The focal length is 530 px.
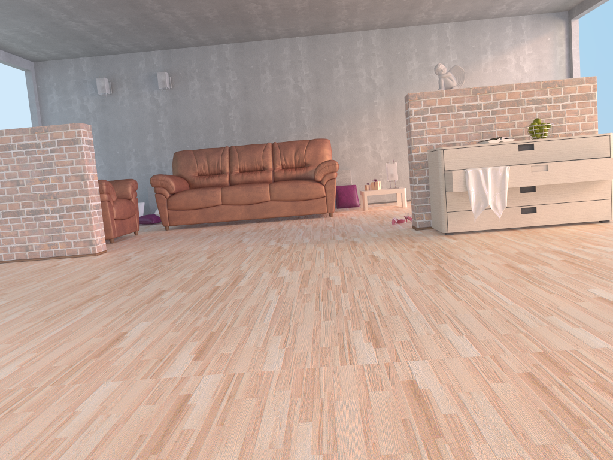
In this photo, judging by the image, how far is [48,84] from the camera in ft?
25.5

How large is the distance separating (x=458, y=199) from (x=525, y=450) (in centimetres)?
291

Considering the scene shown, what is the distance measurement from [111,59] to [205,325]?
6.92 m

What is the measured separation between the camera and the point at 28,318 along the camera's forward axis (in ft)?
7.32

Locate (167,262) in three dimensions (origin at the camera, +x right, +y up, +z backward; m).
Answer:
(-0.93, -0.22, -3.57)

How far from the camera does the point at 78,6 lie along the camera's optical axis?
560cm

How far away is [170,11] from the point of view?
5998 millimetres

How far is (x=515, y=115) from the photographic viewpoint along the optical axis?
405cm

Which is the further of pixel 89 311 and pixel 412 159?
pixel 412 159

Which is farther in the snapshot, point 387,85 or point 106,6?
point 387,85

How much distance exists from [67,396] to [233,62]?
6.95 meters

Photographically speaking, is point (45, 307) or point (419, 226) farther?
point (419, 226)

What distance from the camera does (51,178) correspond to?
13.8ft

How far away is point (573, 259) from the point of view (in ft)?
8.20

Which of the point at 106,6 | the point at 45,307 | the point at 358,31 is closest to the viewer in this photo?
the point at 45,307

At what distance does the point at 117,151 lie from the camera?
784 cm

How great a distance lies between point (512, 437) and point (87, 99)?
8.04 m

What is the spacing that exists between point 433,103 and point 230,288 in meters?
2.40

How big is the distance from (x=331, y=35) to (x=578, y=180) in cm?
501

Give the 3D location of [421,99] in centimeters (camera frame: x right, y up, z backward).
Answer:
(88, 99, -405)

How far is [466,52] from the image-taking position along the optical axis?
7.52 meters

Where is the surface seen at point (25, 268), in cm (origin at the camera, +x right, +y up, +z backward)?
(-205, -28, -388)

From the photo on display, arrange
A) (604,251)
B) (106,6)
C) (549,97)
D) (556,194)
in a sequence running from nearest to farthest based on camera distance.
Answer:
(604,251) < (556,194) < (549,97) < (106,6)
